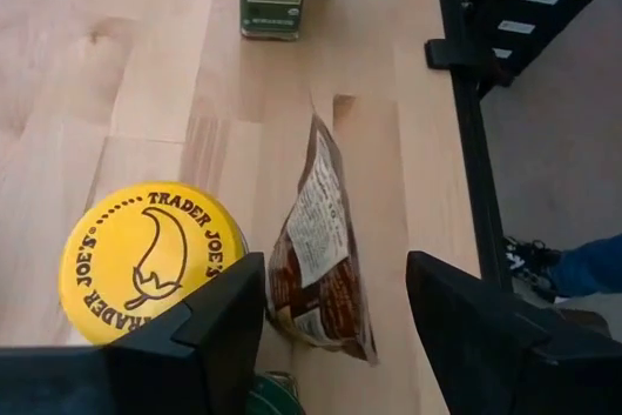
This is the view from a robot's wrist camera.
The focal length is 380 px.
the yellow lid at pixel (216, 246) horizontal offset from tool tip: 0.031 m to the left
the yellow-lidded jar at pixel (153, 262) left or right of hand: Left
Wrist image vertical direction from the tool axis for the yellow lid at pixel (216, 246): Up
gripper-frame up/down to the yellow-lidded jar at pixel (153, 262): 0.008 m up
